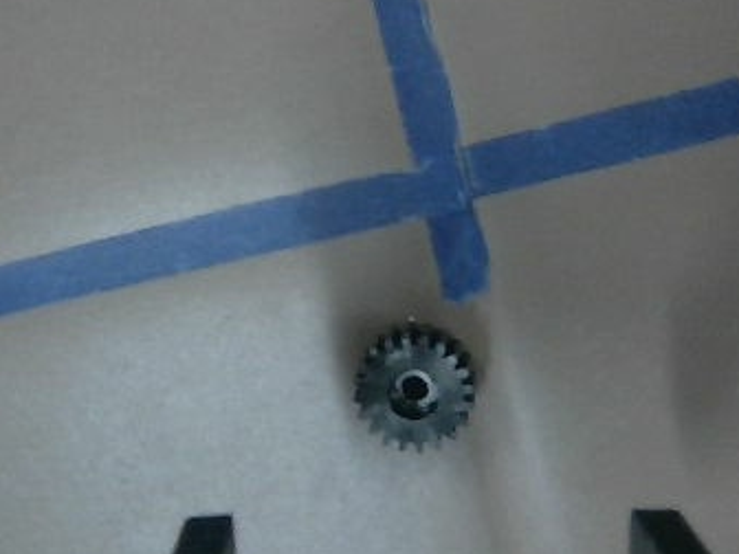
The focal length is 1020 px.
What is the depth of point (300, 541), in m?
0.20
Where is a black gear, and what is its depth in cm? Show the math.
Position in the image: (416, 388)
Endpoints: (415, 324), (415, 447)
Size in pixels = 447 - 324 = 123 px
Physical size ≈ 2.3 cm
Distance from the camera = focal length · physical size / size in pixels = 1020 · 2.3 / 123 = 19.1 cm
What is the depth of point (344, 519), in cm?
19.8
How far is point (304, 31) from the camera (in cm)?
19.1
